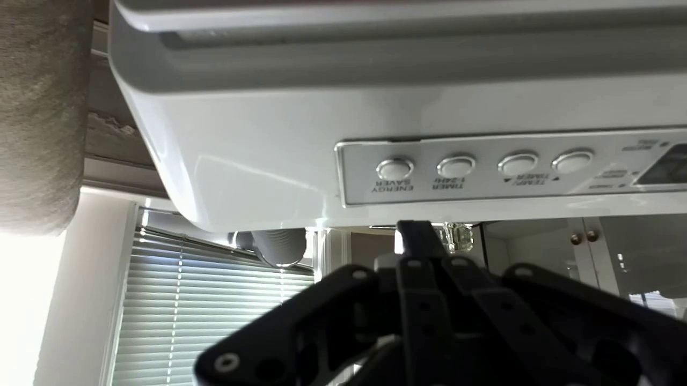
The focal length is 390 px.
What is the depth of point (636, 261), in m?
1.263
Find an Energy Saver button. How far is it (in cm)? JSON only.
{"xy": [394, 169], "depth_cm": 16.6}
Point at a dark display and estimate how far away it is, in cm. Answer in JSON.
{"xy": [665, 168], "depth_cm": 17.3}
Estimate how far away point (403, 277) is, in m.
0.119
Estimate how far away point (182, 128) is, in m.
0.146
